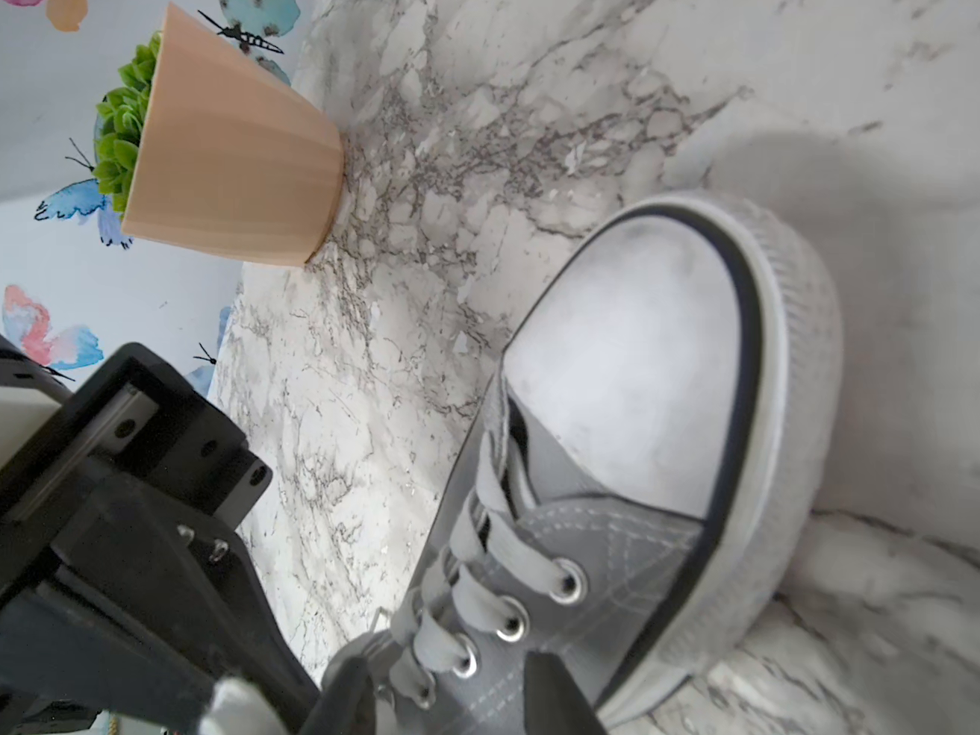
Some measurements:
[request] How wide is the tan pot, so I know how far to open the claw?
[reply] About 125 millimetres.
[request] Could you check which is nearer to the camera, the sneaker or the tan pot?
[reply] It looks like the sneaker is nearer.
